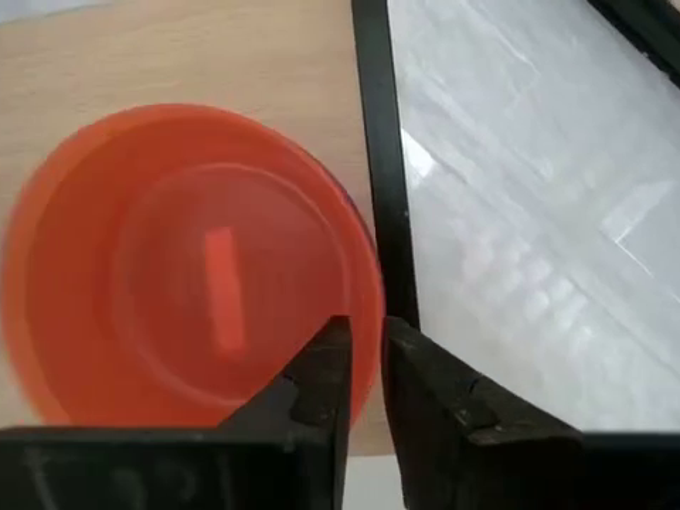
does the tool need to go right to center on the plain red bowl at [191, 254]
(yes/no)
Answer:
No.
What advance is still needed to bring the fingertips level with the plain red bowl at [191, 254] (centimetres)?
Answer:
6.7 centimetres.
